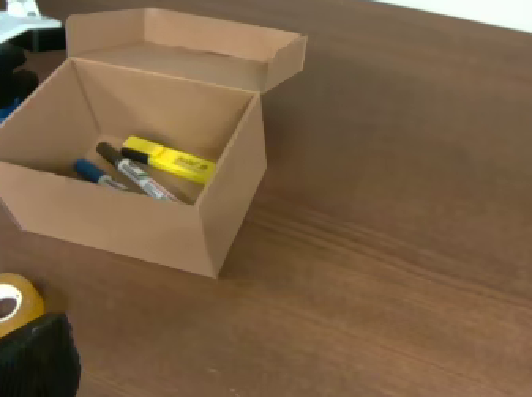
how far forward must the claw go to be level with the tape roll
Approximately 9.9 in.
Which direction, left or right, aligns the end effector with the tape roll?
Should be left.
